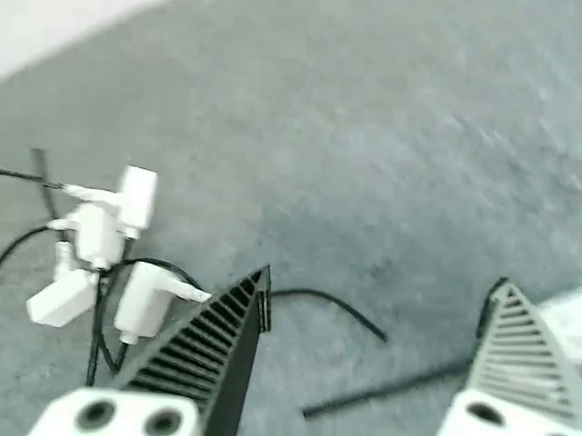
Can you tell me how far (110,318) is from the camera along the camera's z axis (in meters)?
0.319

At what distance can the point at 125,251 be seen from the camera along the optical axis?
0.329m

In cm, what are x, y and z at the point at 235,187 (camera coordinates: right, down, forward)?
(-4.3, -2.4, 32.1)

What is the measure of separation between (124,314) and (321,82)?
22.7 cm

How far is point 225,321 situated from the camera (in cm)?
10.5

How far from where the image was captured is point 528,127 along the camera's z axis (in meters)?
0.265

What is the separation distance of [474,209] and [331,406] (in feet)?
0.491

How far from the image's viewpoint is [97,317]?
0.972ft

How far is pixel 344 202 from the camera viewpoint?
0.945ft

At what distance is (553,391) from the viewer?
0.254 feet

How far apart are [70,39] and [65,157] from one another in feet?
0.491

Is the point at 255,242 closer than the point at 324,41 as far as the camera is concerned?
Yes

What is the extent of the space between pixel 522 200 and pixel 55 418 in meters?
0.261

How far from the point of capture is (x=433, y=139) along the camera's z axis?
283mm

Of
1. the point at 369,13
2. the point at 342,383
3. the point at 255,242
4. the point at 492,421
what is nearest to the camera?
the point at 492,421

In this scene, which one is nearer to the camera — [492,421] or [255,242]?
[492,421]

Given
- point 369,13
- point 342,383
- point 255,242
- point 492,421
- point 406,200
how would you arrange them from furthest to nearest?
1. point 369,13
2. point 255,242
3. point 406,200
4. point 342,383
5. point 492,421

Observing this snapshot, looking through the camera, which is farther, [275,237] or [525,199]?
[275,237]

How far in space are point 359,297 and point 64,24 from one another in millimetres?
414

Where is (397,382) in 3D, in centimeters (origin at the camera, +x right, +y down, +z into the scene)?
(6.2, 9.6, 24.0)

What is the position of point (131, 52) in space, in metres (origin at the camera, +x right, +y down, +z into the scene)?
(-0.159, -0.165, 0.411)

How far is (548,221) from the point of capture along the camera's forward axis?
0.798ft

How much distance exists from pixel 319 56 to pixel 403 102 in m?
0.083
